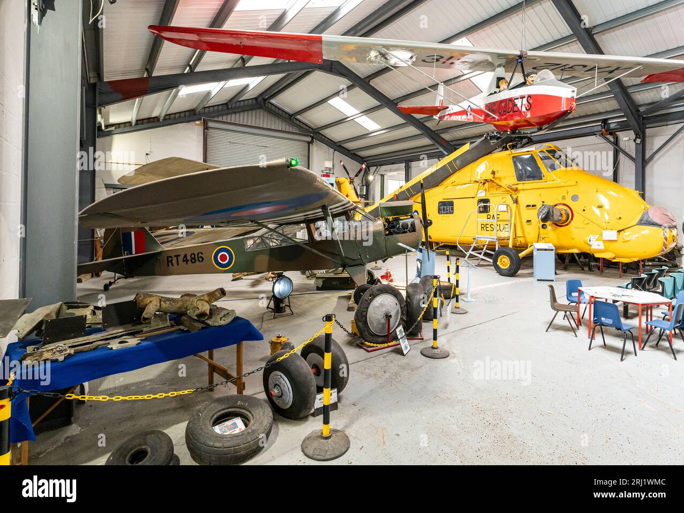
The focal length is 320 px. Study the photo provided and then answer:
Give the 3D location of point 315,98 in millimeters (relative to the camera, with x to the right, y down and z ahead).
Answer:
(-1447, -8572, 17606)

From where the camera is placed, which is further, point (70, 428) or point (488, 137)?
point (488, 137)

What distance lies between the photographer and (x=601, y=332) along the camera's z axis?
464 cm

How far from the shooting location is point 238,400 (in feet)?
8.32

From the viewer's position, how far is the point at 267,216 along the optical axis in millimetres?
4605

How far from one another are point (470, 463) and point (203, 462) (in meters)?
1.81

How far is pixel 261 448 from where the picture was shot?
235 cm

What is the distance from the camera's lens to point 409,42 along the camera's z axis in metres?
5.60

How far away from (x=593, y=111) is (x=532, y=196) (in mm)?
6083

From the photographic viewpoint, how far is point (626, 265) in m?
11.1

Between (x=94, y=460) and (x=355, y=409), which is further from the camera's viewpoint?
(x=355, y=409)

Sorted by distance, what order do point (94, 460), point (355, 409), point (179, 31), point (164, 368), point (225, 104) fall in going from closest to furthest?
point (94, 460)
point (355, 409)
point (164, 368)
point (179, 31)
point (225, 104)

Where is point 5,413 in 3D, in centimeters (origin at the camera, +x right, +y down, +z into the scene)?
(-153, 71, 148)

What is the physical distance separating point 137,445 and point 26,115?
306 centimetres

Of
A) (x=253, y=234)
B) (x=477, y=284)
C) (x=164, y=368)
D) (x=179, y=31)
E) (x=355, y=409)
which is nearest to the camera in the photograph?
(x=355, y=409)

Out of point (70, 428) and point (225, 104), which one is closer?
point (70, 428)

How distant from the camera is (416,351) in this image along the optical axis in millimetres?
4283

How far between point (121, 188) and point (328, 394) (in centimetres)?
1432

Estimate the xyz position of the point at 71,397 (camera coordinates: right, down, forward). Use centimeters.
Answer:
(-162, 84, 195)

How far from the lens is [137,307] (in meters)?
3.20

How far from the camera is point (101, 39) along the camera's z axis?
7325mm

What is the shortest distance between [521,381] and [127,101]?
44.5 feet

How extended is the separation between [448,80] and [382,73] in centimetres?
283
